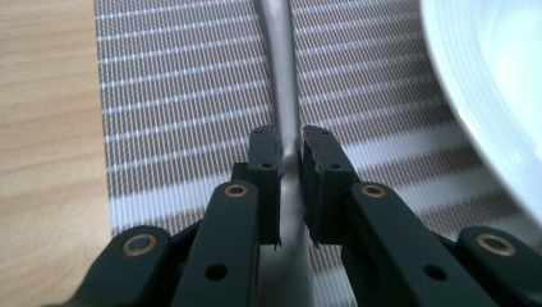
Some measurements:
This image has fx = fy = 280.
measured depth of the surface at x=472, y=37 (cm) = 11
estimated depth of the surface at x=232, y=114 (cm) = 12
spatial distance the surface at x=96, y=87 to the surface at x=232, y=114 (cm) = 6
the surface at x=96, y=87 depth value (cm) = 12
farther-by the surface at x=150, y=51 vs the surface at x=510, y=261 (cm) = 7
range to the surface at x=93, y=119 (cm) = 11
